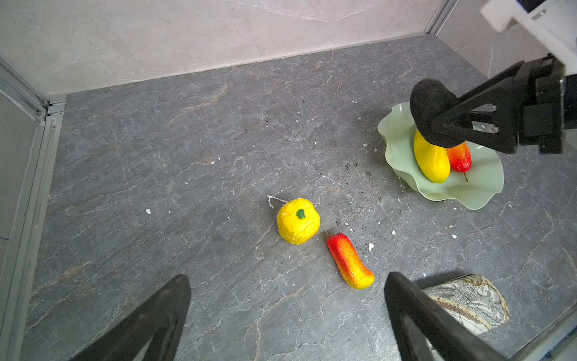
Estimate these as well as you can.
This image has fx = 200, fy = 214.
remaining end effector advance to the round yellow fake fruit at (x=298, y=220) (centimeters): 17.0
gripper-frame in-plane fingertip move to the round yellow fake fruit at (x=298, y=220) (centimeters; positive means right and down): [1.8, 9.9]
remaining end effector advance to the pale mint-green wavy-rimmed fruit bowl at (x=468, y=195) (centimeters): 24.7
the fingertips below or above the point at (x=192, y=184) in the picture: below
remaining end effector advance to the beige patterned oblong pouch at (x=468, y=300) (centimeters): 11.9
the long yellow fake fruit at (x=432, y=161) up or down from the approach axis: down
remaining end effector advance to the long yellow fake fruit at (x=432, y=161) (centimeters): 29.6
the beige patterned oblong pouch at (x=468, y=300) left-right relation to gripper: right
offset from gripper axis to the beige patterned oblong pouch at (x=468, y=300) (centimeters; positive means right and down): [26.2, 19.6]
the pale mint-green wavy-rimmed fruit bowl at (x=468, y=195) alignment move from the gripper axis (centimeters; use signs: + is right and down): [33.2, 11.0]
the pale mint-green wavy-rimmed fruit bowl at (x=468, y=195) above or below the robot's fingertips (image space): above
